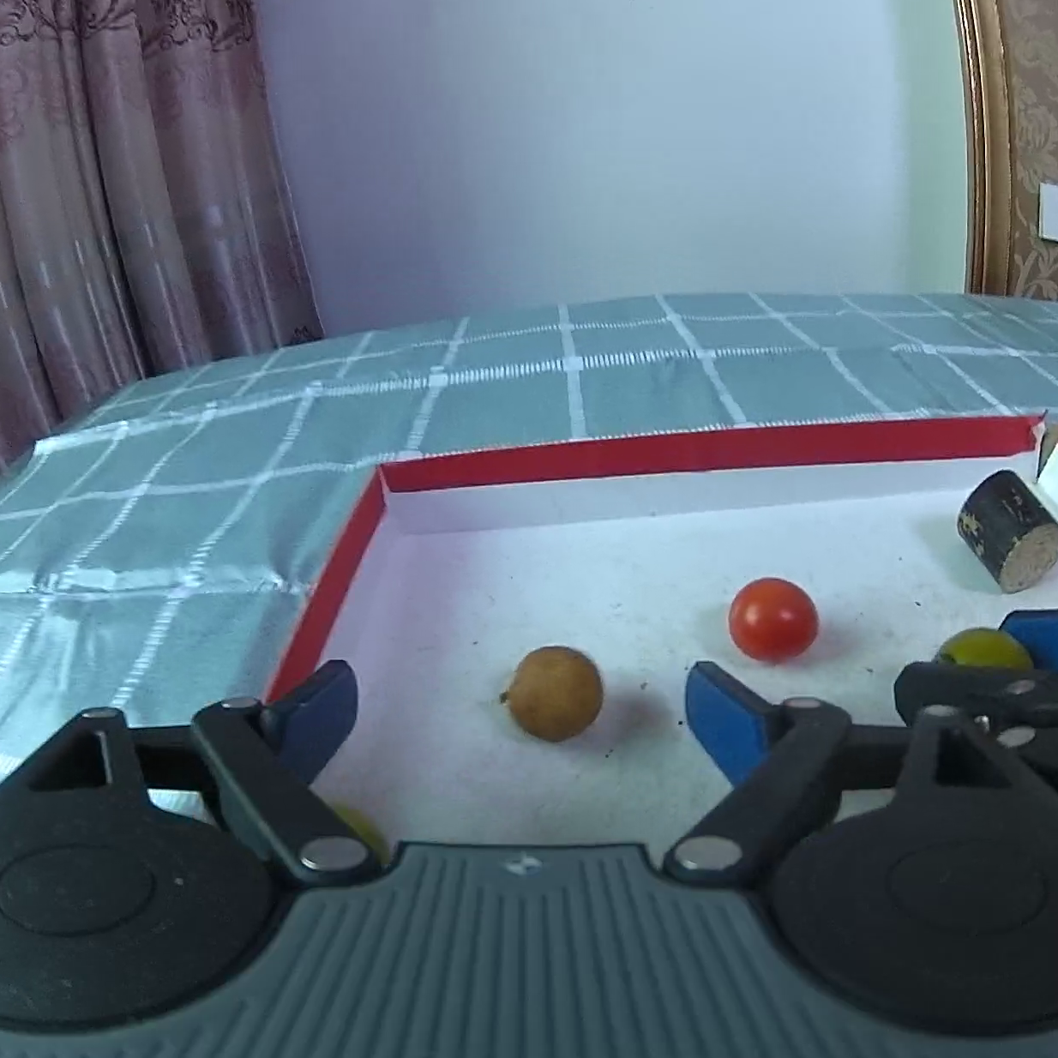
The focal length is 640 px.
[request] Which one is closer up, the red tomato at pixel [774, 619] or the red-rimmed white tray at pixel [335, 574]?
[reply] The red tomato.
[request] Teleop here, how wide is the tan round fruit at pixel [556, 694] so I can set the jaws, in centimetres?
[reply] 2.5 cm.
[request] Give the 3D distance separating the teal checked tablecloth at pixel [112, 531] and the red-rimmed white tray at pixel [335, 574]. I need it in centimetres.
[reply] 20.0 cm.
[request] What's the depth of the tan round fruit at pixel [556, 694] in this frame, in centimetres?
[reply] 16.2 cm.
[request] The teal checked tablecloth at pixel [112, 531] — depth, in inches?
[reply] 12.2 in.
